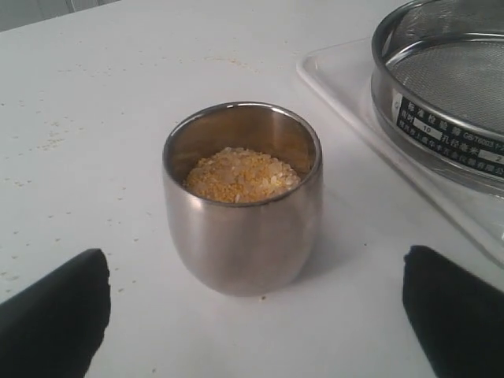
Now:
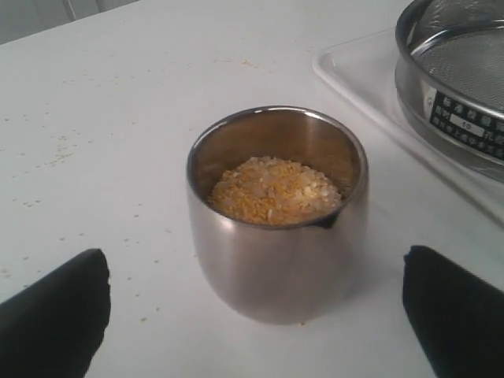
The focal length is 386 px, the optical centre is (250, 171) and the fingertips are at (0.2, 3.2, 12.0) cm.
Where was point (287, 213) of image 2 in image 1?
[252, 198]
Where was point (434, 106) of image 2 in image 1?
[400, 110]
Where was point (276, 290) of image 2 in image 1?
[240, 263]
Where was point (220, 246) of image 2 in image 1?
[190, 223]
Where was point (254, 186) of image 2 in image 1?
[226, 174]
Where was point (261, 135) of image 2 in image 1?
[234, 128]
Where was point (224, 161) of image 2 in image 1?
[201, 150]
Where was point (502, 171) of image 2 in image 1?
[456, 172]
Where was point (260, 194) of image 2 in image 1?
[230, 181]
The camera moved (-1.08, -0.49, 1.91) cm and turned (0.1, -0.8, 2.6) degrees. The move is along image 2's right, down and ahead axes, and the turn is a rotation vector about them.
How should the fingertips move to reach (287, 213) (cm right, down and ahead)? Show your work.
Match in image 1: (252, 198)
Lens distortion: small
Without the rotation = (252, 198) rotated by (-0.1, 0.8, -2.6) degrees = (259, 198)
Shift in x = 259 - 287 = -28 px
Pixels from centre = 259 - 250 = 9 px
Depth = (focal length × move right - pixels from centre × move ahead) / shift = (386 × (-1.08) - 9 × 1.91) / (-28) = (-416.88 - 17.19) / (-28) = -434.07 / (-28) = 15.5 cm
Right of the camera = (x - centre x) × depth / focal length = (287 - 250) × 15.5 / 386 = 1.5 cm
Down from the camera = (y - centre y) × depth / focal length = (213 - 171) × 15.5 / 386 = 1.7 cm
From the fingertips = (right, down, depth) - fingertips = (1.5, 1.7, 15.5) - (0.2, 3.2, 12.0) = (1.3, -1.5, 3.5) cm
Between the fingers? no
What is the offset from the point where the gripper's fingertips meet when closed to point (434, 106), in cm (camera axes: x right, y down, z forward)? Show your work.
Match in image 1: (400, 110)
Lens distortion: small
Without the rotation = (400, 110) rotated by (-0.1, 0.8, -2.6) degrees = (403, 103)
Shift in x = 403 - 434 = -31 px
Pixels from centre = 403 - 250 = 153 px
Depth = (focal length × move right - pixels from centre × move ahead) / shift = (386 × (-1.08) - 153 × 1.91) / (-31) = (-416.88 - 292.23) / (-31) = -709.11 / (-31) = 22.9 cm
Right of the camera = (x - centre x) × depth / focal length = (434 - 250) × 22.9 / 386 = 10.9 cm
Down from the camera = (y - centre y) × depth / focal length = (106 - 171) × 22.9 / 386 = -3.9 cm
From the fingertips = (right, down, depth) - fingertips = (10.9, -3.9, 22.9) - (0.2, 3.2, 12.0) = (10.7, -7.1, 10.9) cm
Between the fingers? no
